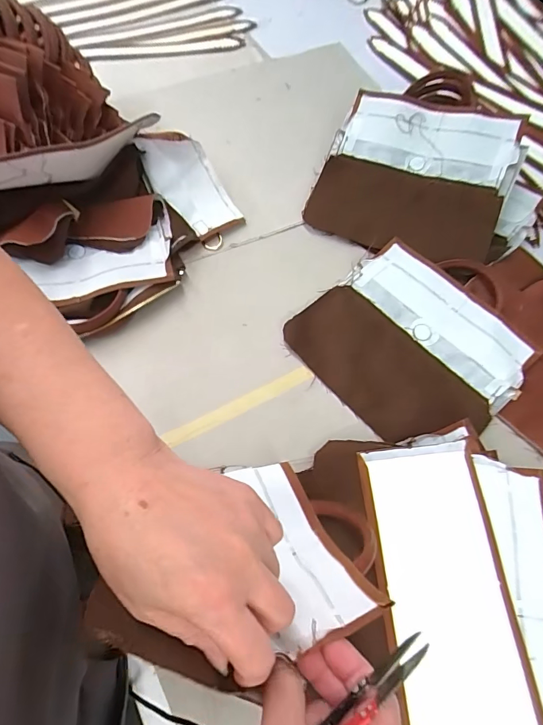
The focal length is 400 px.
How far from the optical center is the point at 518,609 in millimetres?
344

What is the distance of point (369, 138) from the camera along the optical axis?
1.906 ft

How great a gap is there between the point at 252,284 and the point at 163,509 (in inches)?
14.53

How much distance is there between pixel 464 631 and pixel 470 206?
498mm

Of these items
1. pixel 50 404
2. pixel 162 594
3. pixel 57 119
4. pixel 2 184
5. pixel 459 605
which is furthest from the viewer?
pixel 57 119

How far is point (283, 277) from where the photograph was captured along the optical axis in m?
0.532

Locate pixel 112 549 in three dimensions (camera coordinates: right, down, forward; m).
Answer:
(-0.076, 0.089, 0.192)

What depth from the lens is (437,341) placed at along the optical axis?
1.636 ft

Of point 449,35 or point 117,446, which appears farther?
point 449,35

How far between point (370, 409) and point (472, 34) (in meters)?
0.691

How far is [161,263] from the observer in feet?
1.678

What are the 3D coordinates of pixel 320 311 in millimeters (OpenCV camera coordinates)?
(62, -64, 504)

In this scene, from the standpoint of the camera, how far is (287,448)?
446mm

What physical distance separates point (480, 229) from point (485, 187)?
5.7 centimetres

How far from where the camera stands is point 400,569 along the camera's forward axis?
1.283ft

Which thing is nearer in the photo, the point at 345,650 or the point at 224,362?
the point at 345,650

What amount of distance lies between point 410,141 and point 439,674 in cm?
63.1

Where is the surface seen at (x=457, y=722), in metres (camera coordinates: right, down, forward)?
(0.152, 0.294, 0.328)

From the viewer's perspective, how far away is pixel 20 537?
0.191m

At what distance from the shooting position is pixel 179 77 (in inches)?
27.02

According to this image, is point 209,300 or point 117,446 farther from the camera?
point 209,300

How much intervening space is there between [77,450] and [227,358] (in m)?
0.302

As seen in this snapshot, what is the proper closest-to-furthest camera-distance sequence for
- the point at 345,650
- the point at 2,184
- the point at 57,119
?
the point at 345,650, the point at 2,184, the point at 57,119
